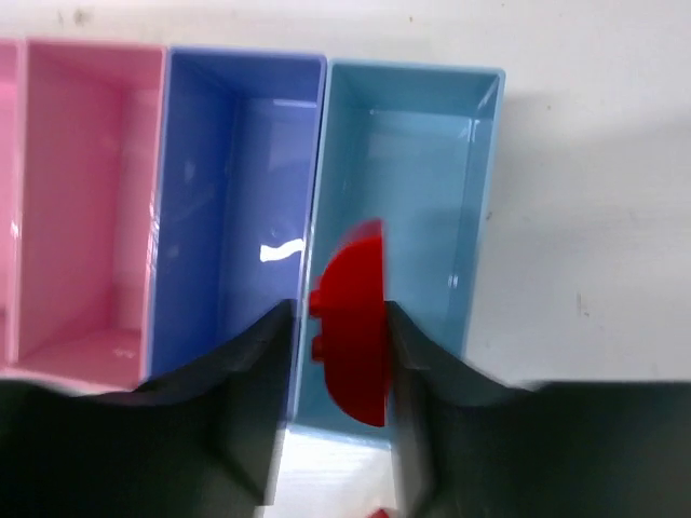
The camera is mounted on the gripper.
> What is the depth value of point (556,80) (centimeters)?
about 23.4 centimeters
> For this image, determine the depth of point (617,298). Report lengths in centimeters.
about 23.8 centimeters
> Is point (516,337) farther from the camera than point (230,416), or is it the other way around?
point (516,337)
